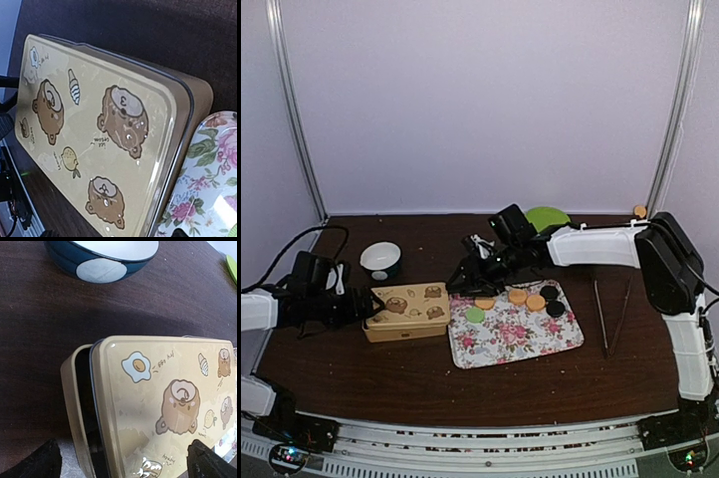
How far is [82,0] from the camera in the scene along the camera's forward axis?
0.862 feet

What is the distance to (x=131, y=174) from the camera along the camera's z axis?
0.448ft

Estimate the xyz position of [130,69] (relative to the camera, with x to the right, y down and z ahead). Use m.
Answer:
(0.007, -0.026, 0.132)

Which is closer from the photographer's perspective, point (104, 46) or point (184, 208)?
point (184, 208)

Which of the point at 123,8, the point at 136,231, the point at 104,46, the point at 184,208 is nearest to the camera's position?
the point at 136,231

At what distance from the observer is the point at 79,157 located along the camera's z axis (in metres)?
0.174

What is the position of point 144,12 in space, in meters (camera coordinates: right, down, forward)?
(0.022, -0.086, 0.192)

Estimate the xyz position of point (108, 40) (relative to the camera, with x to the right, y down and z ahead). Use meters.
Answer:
(-0.009, -0.075, 0.230)

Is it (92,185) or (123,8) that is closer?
(92,185)

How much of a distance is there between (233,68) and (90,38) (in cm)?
15.9

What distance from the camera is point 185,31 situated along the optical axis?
6.46 inches

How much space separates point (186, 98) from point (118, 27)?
126mm

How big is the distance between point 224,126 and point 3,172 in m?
0.472

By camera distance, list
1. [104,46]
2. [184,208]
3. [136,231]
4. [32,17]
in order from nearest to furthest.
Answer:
1. [136,231]
2. [184,208]
3. [104,46]
4. [32,17]

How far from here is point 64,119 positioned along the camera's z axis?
184 millimetres

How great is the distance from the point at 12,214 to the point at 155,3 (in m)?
0.548

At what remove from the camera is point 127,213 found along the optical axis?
0.143 metres

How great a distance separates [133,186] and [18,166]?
1.311 feet

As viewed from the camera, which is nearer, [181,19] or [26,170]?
[181,19]

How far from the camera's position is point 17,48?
45.0 centimetres

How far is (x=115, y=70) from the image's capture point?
137 millimetres

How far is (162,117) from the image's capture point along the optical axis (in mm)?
117

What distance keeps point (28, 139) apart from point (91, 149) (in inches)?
4.07
